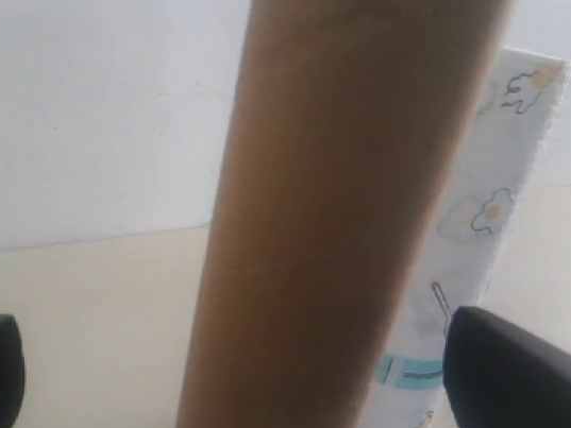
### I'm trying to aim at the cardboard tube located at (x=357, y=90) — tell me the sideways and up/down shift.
Move 2.0 centimetres to the right and 6.2 centimetres up.

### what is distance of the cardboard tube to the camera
I'd say 9.4 centimetres.

